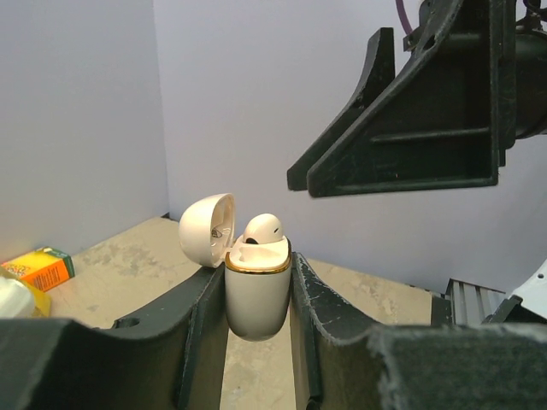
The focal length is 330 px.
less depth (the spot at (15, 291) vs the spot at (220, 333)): the spot at (220, 333)
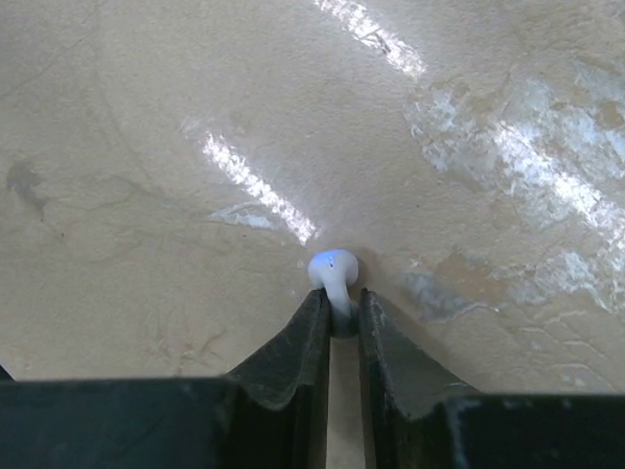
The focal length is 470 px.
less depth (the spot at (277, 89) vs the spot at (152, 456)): the spot at (152, 456)
